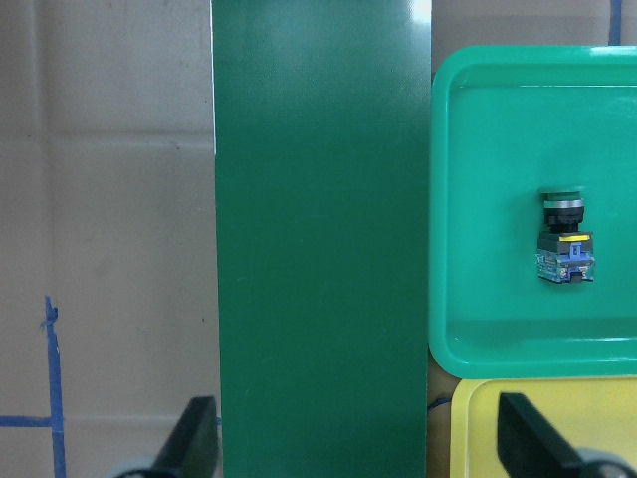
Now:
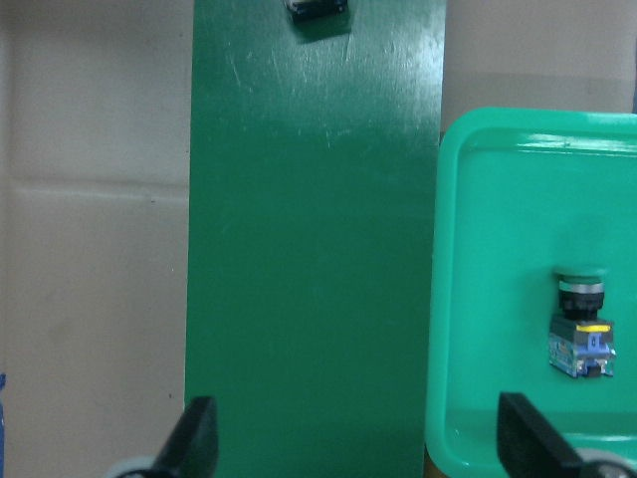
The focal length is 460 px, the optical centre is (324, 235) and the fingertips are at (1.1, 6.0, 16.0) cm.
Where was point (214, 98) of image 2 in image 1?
[233, 58]
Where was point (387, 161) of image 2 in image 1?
[384, 105]
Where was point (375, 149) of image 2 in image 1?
[373, 94]
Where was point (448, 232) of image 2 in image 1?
[442, 161]
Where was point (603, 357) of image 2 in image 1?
[584, 263]
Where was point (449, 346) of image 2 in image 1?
[447, 265]
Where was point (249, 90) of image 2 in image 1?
[263, 48]
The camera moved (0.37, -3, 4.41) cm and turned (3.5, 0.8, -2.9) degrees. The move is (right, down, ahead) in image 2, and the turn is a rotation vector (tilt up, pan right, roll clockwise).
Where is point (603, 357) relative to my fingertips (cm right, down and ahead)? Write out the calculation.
Match in image 1: (584, 263)
Lens distortion: small
With the camera's turn undone = (584, 263) rotated by (-3.5, -0.8, 2.9) degrees = (575, 304)
Disparity in y = 304 - 357 = -53 px
Pixels from centre = 304 - 235 = 69 px
Depth = (focal length * move down - pixels from centre * move ahead) / disparity = (460 * (-3) - 69 * 4.41) / (-53) = (-1380 - 304.29) / (-53) = -1684.29 / (-53) = 31.8 cm
Right of the camera = (x - centre x) * depth / focal length = (603 - 324) * 31.8 / 460 = 19.3 cm
Down from the camera = (y - centre y) * depth / focal length = (357 - 235) * 31.8 / 460 = 8.4 cm
From the fingertips = (right, down, depth) - fingertips = (19.3, 8.4, 31.8) - (1.1, 6.0, 16.0) = (18.2, 2.4, 15.8) cm
Would closing now pinch that exact spot? no
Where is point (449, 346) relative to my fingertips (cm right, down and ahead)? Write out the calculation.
Match in image 1: (447, 265)
Lens distortion: small
With the camera's turn undone = (447, 265) rotated by (-3.5, -0.8, 2.9) degrees = (439, 299)
Disparity in y = 299 - 346 = -47 px
Pixels from centre = 299 - 235 = 64 px
Depth = (focal length * move down - pixels from centre * move ahead) / disparity = (460 * (-3) - 64 * 4.41) / (-47) = (-1380 - 282.24) / (-47) = -1662.24 / (-47) = 35.4 cm
Right of the camera = (x - centre x) * depth / focal length = (449 - 324) * 35.4 / 460 = 9.6 cm
Down from the camera = (y - centre y) * depth / focal length = (346 - 235) * 35.4 / 460 = 8.5 cm
From the fingertips = (right, down, depth) - fingertips = (9.6, 8.5, 35.4) - (1.1, 6.0, 16.0) = (8.5, 2.5, 19.4) cm
Would closing now pinch that exact spot? no
